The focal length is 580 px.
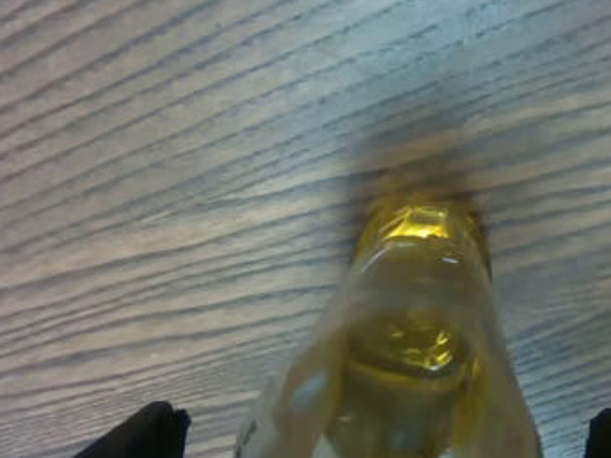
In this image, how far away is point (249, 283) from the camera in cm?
20.9

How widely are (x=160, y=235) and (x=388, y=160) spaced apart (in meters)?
0.09

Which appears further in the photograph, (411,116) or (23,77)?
(23,77)

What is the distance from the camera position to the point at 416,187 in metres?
0.19

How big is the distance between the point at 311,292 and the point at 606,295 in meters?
0.10

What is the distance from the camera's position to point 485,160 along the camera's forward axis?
7.14 inches

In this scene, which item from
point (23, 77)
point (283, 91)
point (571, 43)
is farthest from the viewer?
point (23, 77)

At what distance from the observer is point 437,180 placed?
0.19m

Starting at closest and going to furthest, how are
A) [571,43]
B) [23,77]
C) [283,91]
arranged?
[571,43], [283,91], [23,77]

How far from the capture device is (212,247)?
21.0 cm

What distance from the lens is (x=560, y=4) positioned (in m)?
0.17

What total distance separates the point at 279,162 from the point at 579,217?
102mm

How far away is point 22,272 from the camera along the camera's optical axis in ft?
0.75

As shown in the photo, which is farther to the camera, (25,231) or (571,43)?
(25,231)

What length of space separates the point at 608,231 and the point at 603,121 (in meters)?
0.04

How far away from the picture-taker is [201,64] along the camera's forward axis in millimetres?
198

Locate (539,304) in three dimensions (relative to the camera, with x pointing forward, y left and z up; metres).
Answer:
(0.186, -0.079, -0.026)

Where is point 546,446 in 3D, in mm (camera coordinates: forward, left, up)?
(195, -86, -78)

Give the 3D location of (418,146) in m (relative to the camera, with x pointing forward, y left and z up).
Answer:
(0.186, -0.037, 0.027)

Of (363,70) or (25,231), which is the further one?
(25,231)

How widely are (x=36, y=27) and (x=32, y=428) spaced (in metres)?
0.15

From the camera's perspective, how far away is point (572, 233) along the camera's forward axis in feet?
0.59
